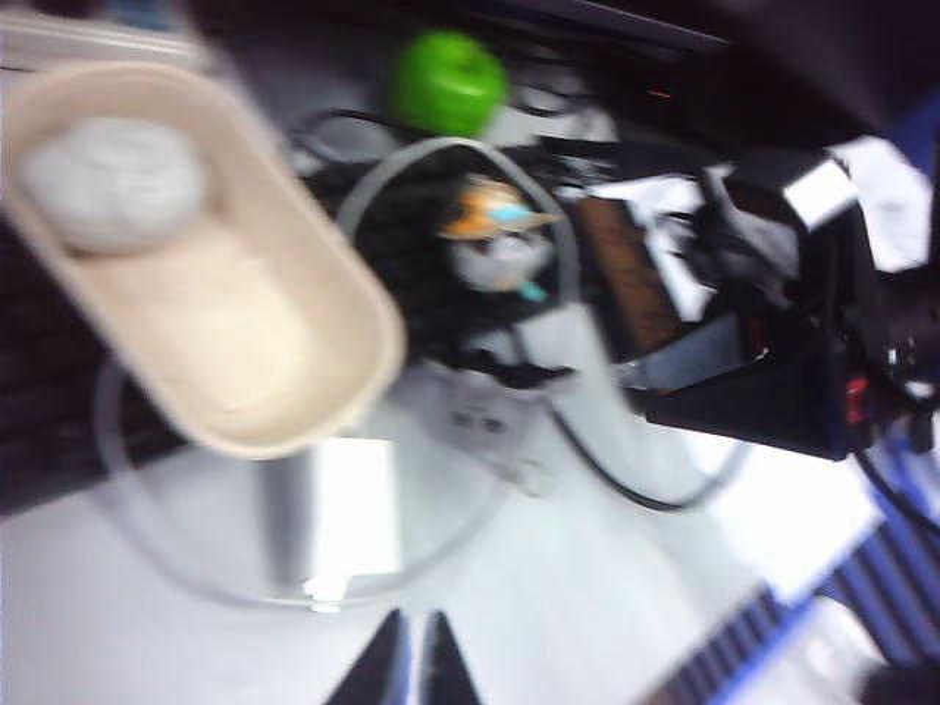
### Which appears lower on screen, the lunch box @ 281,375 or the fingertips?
the fingertips

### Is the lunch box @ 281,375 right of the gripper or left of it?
left

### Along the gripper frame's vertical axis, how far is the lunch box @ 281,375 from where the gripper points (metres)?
down by 0.092 metres

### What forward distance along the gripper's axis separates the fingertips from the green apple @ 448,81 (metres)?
roughly 0.440 metres

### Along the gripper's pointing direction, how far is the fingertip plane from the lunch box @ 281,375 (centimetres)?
roughly 22.1 centimetres

